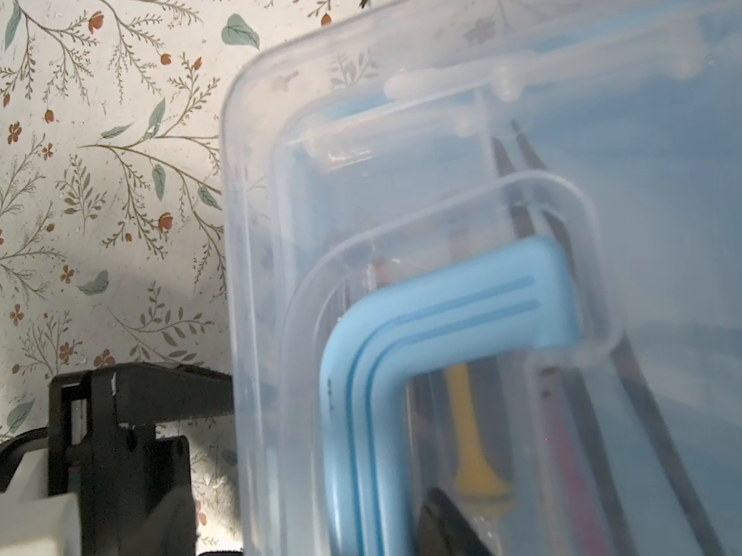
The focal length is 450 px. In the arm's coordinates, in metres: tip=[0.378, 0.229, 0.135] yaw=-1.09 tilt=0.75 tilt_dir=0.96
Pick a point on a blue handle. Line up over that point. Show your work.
Blue handle: at (382, 389)
Spot straight below the gripper: (409, 424)
Offset right in the image ≈ 0.016 m, after correcting for the viewing angle (in raw pixels, the point is left of the landing spot)
Offset up in the image ≈ 0.024 m
Image right, in the arm's axes = (cos(yaw), sin(yaw)) = (cos(-1.09), sin(-1.09)) = (0.462, -0.887)
Image up, in the arm's axes = (-sin(yaw), cos(yaw)) = (0.887, 0.462)
Move = offset right × image right + offset up × image up = 0.016 × (0.462, -0.887) + 0.024 × (0.887, 0.462) = (0.029, -0.003) m
Goal = tip + move = (0.378, 0.229) + (0.029, -0.003) = (0.407, 0.226) m
Distance to move = √(0.029² + (-0.003)²) = 0.029 m
Lined up to begin with (within 0.02 m)? 0.029 ≥ 0.02, so no
